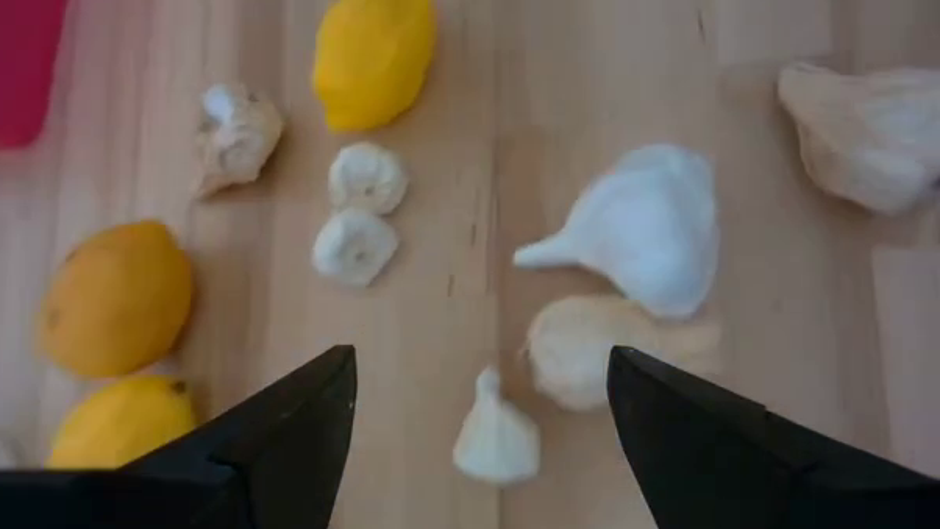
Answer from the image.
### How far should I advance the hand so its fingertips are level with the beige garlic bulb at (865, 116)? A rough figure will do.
0.08 m

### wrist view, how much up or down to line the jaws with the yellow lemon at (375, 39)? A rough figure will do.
up by 0.08 m

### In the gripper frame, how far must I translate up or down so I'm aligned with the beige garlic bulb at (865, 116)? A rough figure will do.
up by 0.05 m

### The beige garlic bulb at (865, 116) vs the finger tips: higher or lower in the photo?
higher

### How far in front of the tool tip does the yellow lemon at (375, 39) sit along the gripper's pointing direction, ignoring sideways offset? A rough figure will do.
0.13 m

